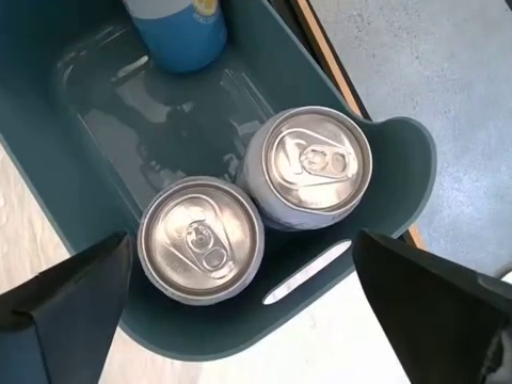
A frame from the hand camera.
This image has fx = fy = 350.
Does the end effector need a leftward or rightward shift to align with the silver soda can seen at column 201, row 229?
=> left
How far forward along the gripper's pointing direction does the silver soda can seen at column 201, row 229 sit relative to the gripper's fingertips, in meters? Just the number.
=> 0.057
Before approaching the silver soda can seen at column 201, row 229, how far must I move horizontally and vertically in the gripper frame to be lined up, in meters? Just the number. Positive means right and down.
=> [-0.017, 0.020]
